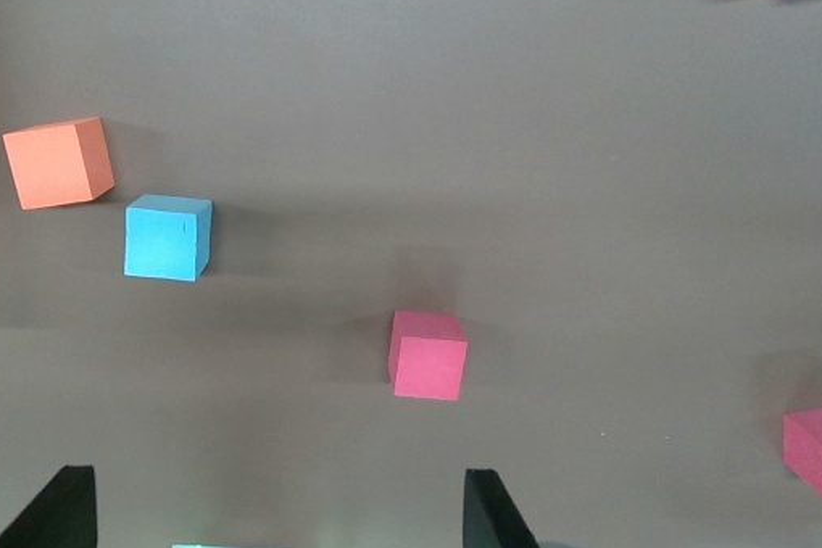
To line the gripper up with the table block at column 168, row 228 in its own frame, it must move 1.9 inches up.
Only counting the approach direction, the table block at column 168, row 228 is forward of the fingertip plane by 13.7 inches.
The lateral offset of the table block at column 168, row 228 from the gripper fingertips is 4.5 inches left.
